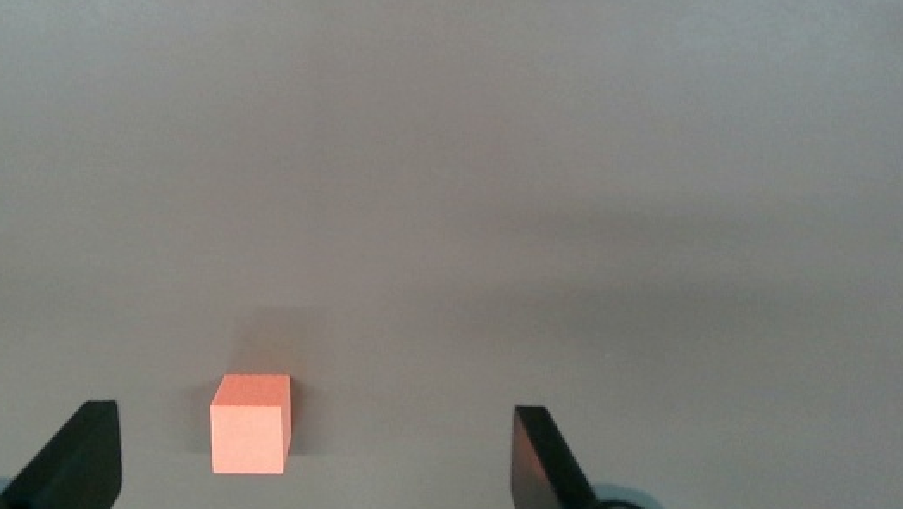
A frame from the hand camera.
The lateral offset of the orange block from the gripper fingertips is 8.4 centimeters left.
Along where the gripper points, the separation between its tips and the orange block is 37.8 centimeters.
